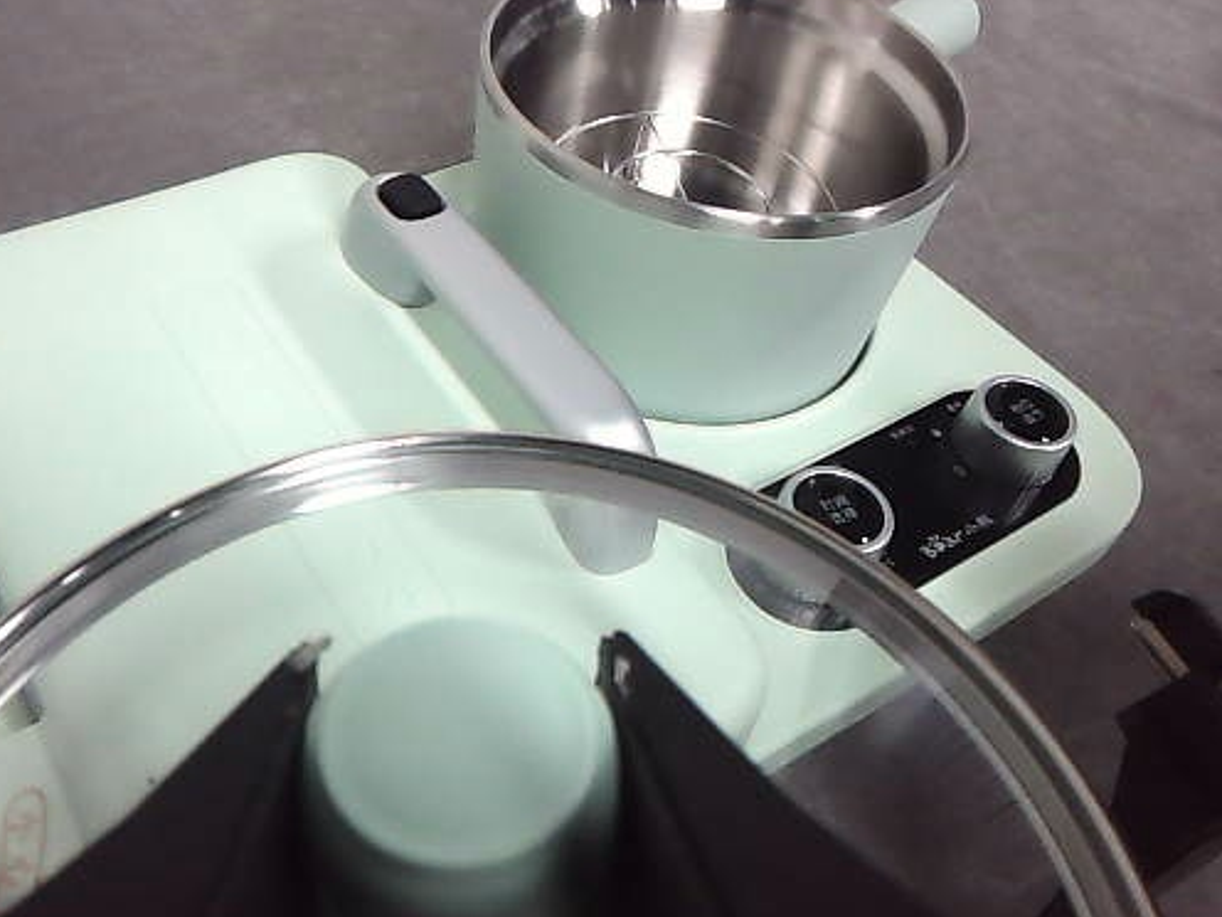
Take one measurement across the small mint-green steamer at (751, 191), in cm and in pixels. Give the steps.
Actual size ≈ 14.1 cm
Opposite edges: (480, 167), (939, 208)
Size in pixels = √((939 − 480)² + (208 − 167)²) = 461 px
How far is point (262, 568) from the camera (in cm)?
29.1
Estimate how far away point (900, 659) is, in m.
0.162
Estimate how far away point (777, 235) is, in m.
0.316
